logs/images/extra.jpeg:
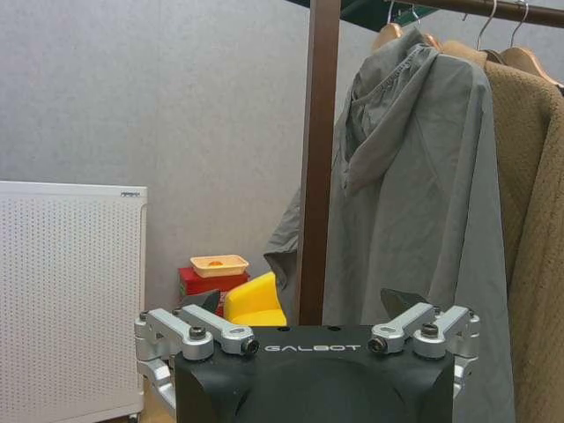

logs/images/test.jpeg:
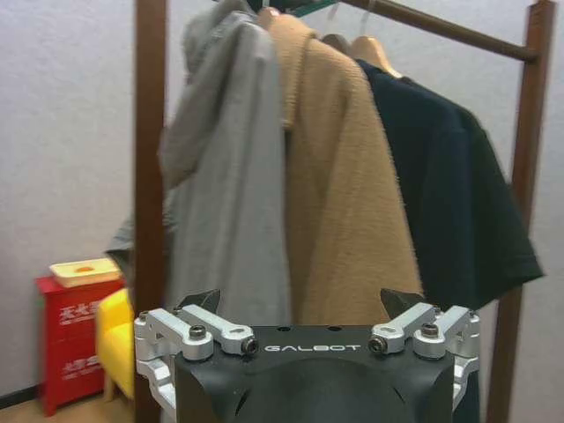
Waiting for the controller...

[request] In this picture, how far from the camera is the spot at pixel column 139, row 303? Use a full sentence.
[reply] Seen from the camera, the spot at pixel column 139, row 303 lies at a depth of 1 foot.
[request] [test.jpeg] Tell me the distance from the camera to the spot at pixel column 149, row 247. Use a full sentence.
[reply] From where the picture was taken, the spot at pixel column 149, row 247 is about 1 foot away.
